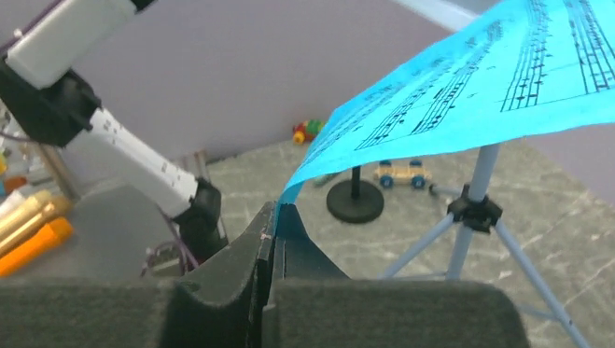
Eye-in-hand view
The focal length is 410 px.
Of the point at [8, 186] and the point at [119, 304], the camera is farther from the point at [8, 186].
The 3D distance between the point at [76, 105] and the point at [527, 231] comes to 768 mm.
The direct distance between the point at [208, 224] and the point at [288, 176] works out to 277 mm.
